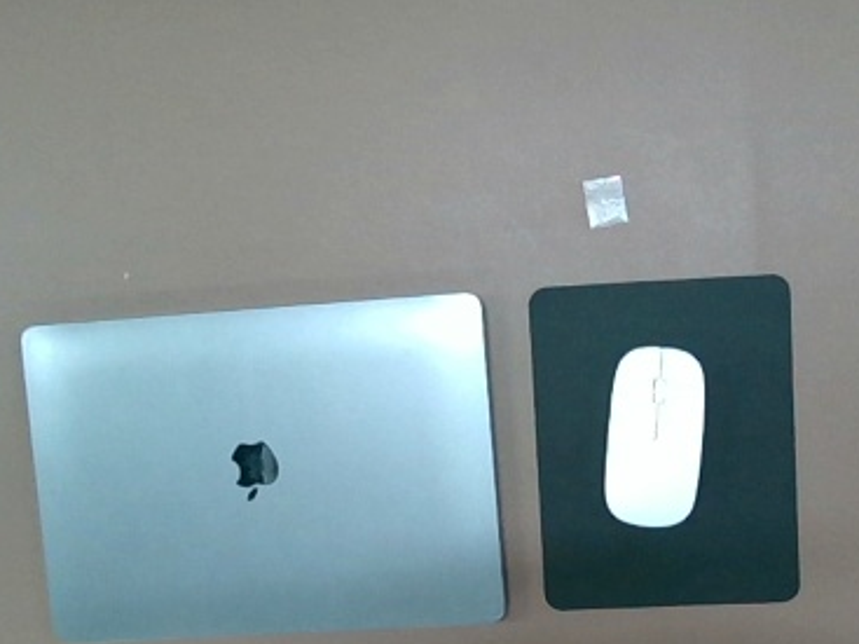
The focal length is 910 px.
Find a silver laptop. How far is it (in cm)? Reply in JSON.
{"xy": [256, 471], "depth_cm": 57.9}
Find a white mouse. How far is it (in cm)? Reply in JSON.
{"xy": [656, 425], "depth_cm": 56.2}
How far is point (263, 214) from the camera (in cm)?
57.6
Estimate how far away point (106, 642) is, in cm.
60.3
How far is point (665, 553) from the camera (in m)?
0.578
